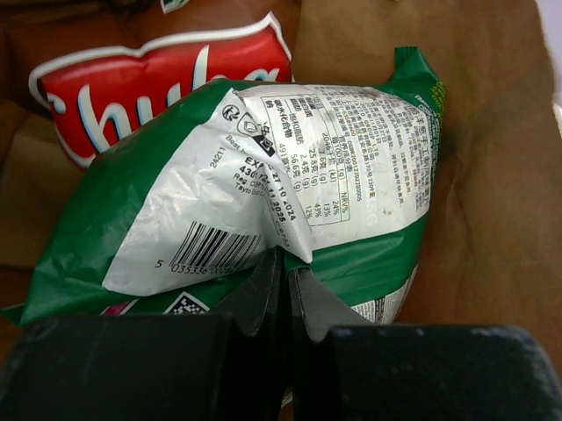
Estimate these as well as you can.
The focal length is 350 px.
The distance between the camera and the green-white packet at (263, 167) comes out to 110 millimetres.
Along the camera's viewing axis, the surface at (181, 87) is 147 millimetres out.
The camera is separated from the surface at (192, 70) by 146 millimetres.
From the camera's viewpoint, the closer of the surface at (175, 343) and the surface at (82, 190) is the surface at (175, 343).
